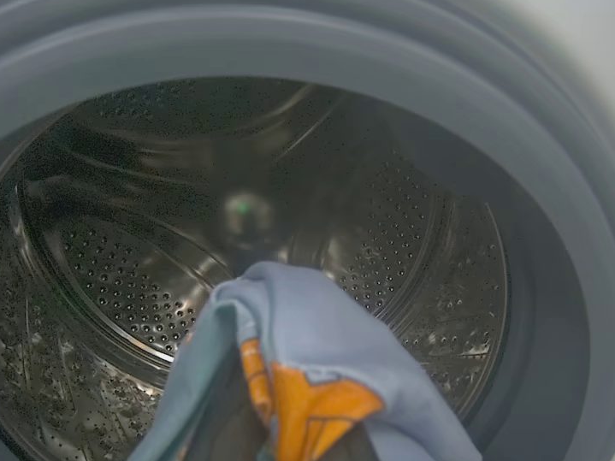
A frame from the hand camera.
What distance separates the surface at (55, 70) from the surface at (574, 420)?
I'd say 0.189 metres.
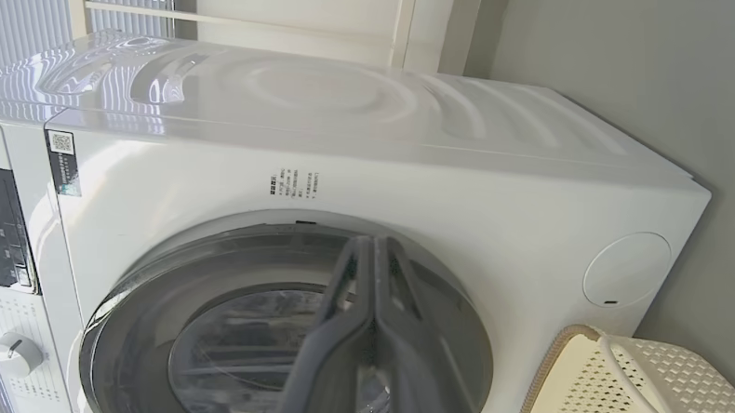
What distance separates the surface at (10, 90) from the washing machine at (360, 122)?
I'd say 0.372 metres.
